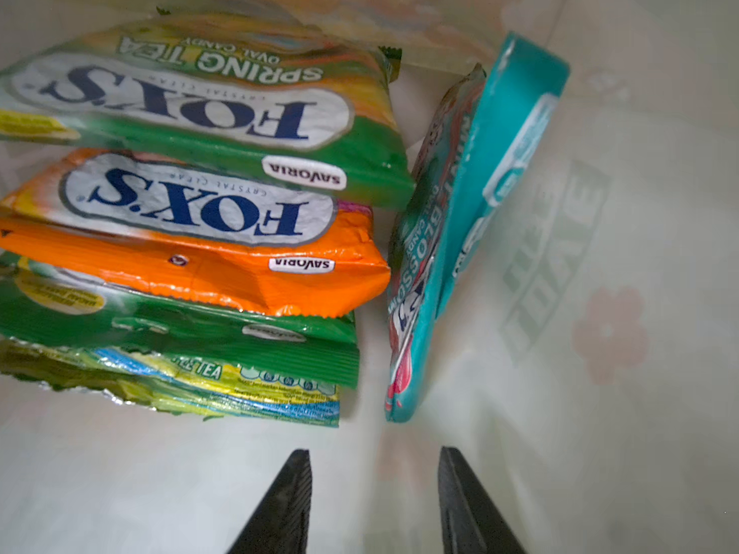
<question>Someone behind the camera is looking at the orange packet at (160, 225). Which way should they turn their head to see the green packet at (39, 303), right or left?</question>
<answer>Left.</answer>
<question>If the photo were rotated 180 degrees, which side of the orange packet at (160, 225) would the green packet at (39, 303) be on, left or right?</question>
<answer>Right.</answer>
